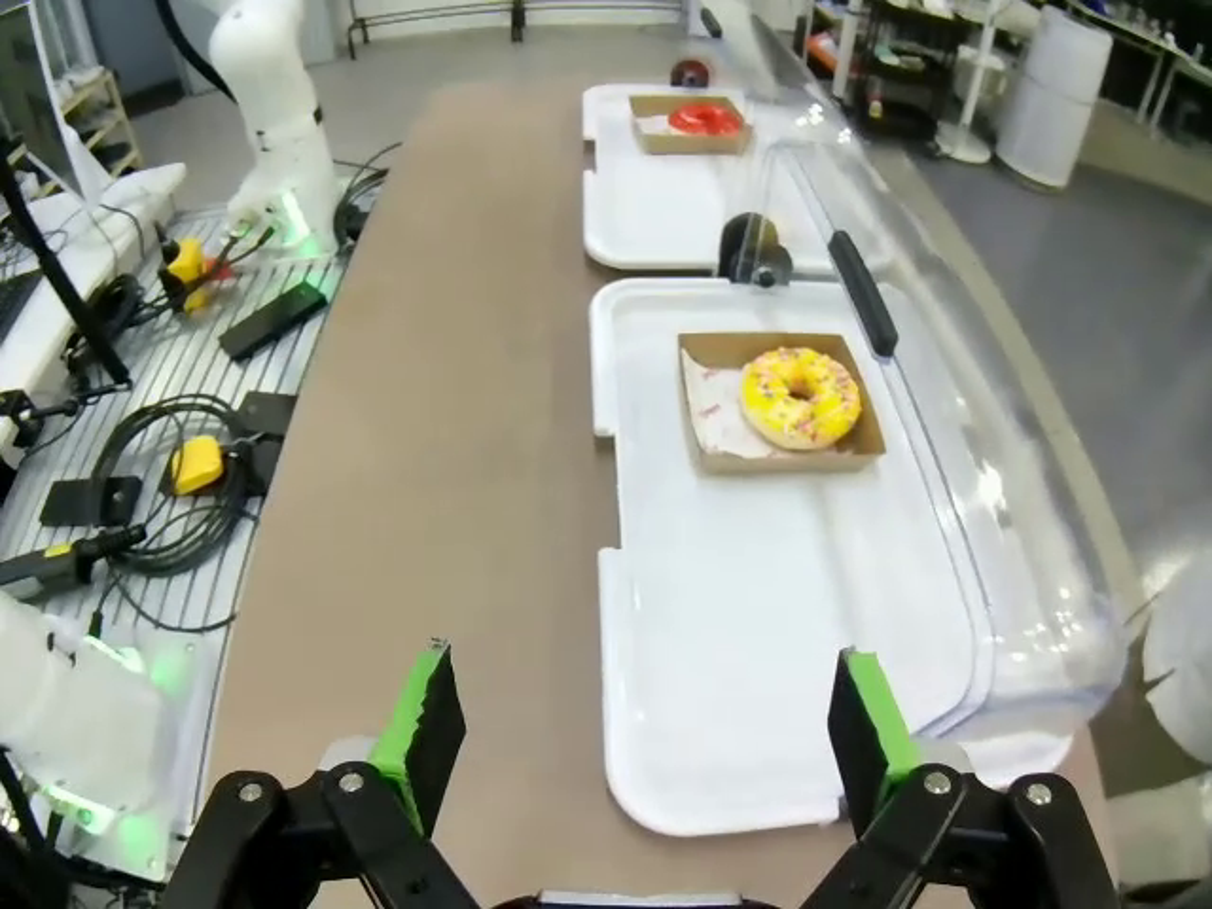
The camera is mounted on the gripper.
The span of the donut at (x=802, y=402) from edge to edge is 91 mm.
